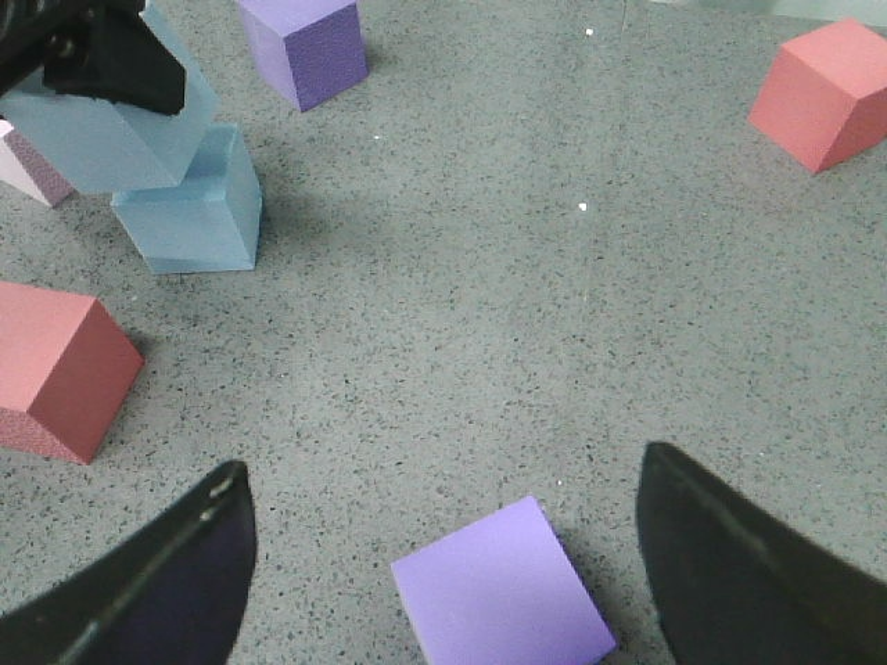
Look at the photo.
If the smooth blue block at (198, 225) is your reference, is the purple cube at (306, 42) up or down in this image? Return JSON.
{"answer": "up"}
If the gripper moves 16 cm forward, will its fingertips overshoot the smooth blue block at (198, 225)? Return JSON.
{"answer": false}
Does going left move the gripper toward the purple cube at (306, 42)? Return JSON.
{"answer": true}
So in this frame, is the smooth blue block at (198, 225) off to the right or the left of the gripper? Return JSON.
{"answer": "left"}
Does moving the gripper forward 20 cm result in the fingertips passing the purple cube at (306, 42)? Return JSON.
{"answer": false}
